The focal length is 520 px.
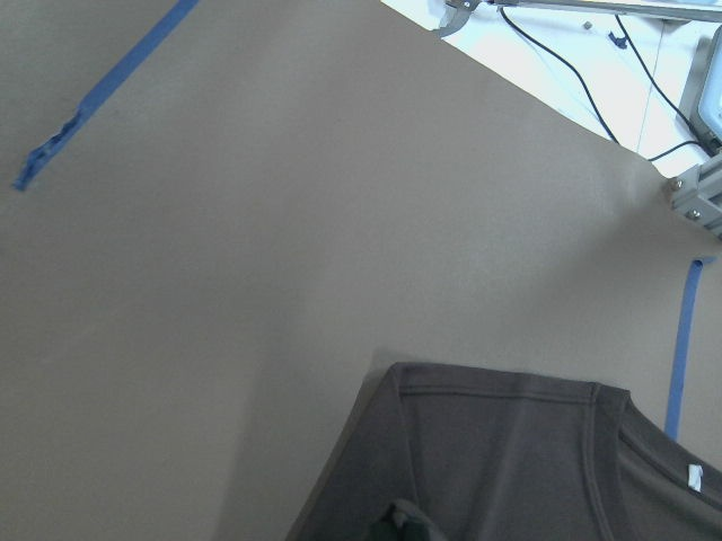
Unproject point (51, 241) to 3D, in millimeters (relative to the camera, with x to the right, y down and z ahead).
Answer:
(-153, -16, 258)

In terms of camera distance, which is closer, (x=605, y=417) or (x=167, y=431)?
(x=167, y=431)

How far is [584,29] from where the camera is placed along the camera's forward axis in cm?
62.3

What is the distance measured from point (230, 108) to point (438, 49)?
168 millimetres

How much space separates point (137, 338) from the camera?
0.254m

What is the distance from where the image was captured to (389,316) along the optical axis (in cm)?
30.0

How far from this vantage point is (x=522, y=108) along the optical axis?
1.292 feet

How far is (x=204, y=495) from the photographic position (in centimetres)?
23.9

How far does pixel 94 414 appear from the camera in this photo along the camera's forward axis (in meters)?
0.237

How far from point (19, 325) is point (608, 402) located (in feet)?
1.069

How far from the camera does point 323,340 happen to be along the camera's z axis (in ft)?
0.926

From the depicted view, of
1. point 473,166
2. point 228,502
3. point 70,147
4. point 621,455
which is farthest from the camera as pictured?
point 473,166

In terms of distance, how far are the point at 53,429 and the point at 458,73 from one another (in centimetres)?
33.7

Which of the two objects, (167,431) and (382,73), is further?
(382,73)

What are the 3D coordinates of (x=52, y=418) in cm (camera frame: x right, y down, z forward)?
(-13.7, 6.4, 23.1)

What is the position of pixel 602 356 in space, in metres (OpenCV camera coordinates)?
(0.154, 0.053, 0.335)

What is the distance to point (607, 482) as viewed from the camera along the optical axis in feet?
0.996

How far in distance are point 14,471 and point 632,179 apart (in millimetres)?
426

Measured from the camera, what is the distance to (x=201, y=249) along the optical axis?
28.0 cm

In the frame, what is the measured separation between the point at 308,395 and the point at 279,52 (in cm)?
22.1

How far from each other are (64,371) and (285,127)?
182mm

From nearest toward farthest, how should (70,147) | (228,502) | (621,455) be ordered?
(228,502)
(70,147)
(621,455)

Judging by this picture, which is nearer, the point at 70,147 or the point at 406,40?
the point at 70,147
